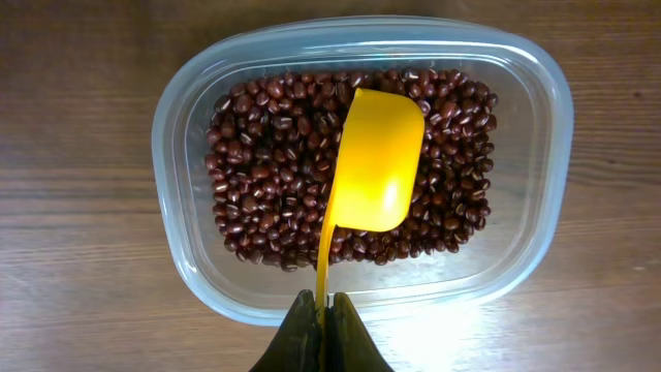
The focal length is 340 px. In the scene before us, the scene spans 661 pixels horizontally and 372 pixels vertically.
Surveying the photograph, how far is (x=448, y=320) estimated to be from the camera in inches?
9.53

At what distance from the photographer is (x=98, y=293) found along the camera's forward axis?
0.692ft

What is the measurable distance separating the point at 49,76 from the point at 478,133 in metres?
0.231

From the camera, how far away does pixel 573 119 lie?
0.207 m

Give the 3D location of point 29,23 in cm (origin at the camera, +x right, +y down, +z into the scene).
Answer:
(-14.9, -8.1, 16.6)

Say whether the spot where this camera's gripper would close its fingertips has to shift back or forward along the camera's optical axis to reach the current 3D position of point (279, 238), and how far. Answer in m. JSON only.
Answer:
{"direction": "forward", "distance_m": 0.095}

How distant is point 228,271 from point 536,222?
0.206m

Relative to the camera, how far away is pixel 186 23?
6.79 inches

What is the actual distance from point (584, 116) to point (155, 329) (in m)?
0.308

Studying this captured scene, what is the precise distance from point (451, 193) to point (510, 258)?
3.43 inches

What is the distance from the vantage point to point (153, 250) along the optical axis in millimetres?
206

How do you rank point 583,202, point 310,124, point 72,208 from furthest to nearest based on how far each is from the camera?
point 583,202 → point 72,208 → point 310,124

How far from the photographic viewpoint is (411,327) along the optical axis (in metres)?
0.241

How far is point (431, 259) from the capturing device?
8.89 inches

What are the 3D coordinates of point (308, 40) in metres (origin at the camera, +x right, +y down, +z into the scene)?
(-0.010, -0.074, 0.170)

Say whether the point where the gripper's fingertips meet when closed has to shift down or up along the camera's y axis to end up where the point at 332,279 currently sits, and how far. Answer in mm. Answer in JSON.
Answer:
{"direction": "down", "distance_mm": 28}

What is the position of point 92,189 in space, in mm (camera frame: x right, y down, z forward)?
(-136, 3, 192)

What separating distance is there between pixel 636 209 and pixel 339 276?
0.211 metres

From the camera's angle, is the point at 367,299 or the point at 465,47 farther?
the point at 367,299

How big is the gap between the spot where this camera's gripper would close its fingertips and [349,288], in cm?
13.8

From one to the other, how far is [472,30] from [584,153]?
4.51 inches

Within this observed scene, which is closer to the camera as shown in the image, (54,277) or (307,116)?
(307,116)

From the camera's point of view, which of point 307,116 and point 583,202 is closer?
point 307,116

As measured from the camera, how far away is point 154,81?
0.179 meters

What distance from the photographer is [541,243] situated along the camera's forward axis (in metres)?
0.226

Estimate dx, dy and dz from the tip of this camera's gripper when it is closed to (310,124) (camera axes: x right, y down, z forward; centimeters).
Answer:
(-0.9, -6.6, 7.9)

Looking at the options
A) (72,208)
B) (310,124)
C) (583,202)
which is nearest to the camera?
(310,124)
